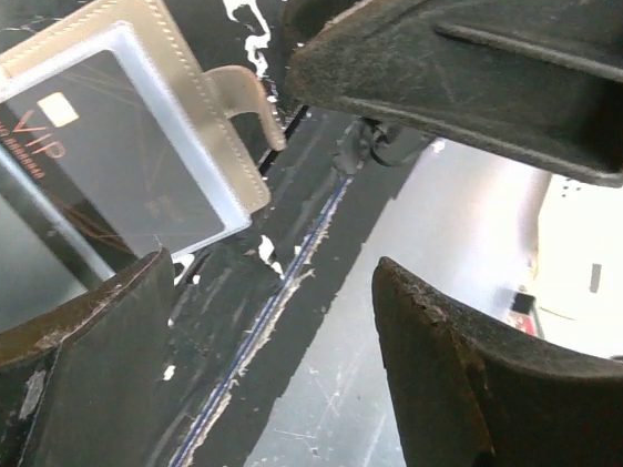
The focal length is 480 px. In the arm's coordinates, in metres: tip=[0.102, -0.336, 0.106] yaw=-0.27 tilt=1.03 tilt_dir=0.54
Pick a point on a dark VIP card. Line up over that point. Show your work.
Dark VIP card: at (78, 131)
Where the gripper would land: (141, 226)
Offset right in the picture: about -0.021 m
Offset up in the picture: about 0.039 m
Picture right, in the arm's axes = (cos(yaw), sin(yaw)) = (cos(-0.27), sin(-0.27)) = (0.964, -0.267)
Picture up, in the arm's axes = (-sin(yaw), cos(yaw)) = (0.267, 0.964)
Move = offset right * picture right + offset up * picture up = -0.021 * (0.964, -0.267) + 0.039 * (0.267, 0.964) = (-0.010, 0.043) m
Target = tip + move = (0.102, -0.336) + (-0.010, 0.043) = (0.092, -0.293) m
Length of the move = sqrt((-0.010)^2 + 0.043^2) = 0.044 m
Lined up to begin with (within 0.02 m)? 0.044 >= 0.02, so no
